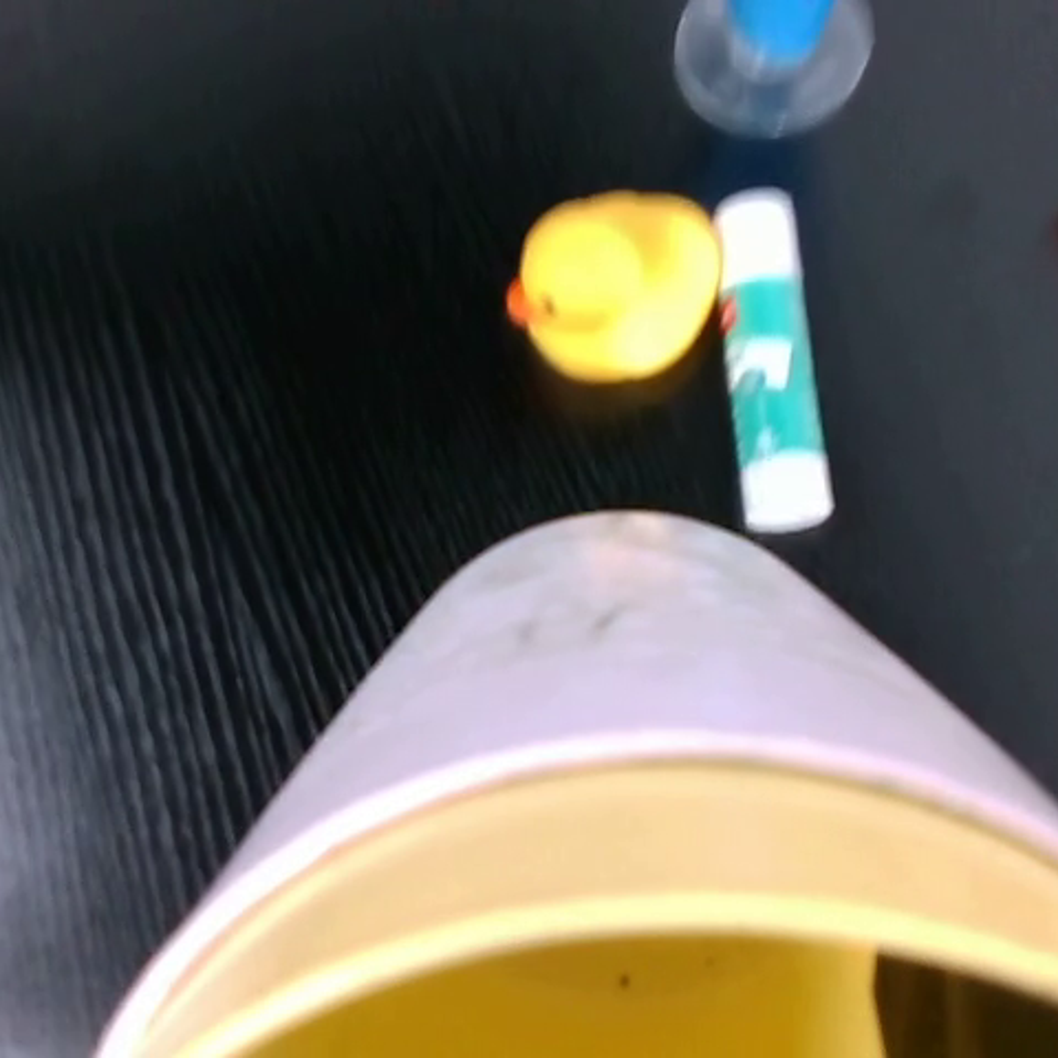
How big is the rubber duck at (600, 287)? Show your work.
Real size ~ 5.1 cm
Endpoints: (510, 287), (717, 287)
Size in pixels = 717 - 510 = 207 px
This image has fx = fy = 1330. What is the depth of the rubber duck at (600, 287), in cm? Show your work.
Depth = focal length * real size / size in pixels = 1330 * 5.1 / 207 = 32.8 cm
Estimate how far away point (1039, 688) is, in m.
0.297
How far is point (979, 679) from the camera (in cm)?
29.9
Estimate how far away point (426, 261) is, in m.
0.341
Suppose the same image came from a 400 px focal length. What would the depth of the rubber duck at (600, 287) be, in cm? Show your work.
Depth = focal length * real size / size in pixels = 400 * 5.1 / 207 = 9.9 cm
